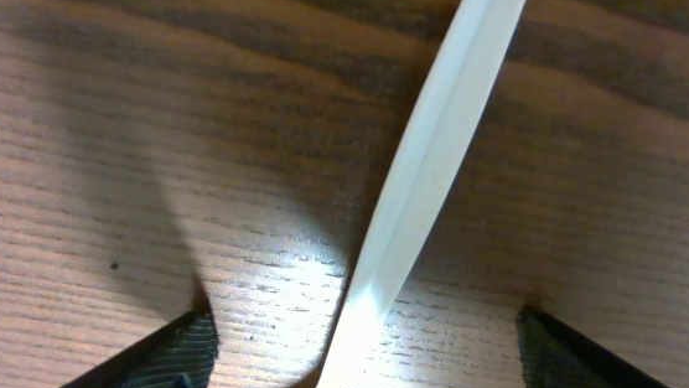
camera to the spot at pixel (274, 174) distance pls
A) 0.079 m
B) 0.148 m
A
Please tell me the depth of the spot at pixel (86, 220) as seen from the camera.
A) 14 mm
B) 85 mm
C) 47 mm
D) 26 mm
B
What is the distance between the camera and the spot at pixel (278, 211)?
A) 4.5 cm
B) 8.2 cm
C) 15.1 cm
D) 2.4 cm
B
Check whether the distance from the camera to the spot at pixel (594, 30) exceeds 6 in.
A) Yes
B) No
B
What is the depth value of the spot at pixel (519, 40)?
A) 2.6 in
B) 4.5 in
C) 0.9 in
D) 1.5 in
A
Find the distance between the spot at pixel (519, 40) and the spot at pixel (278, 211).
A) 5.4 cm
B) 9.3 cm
A
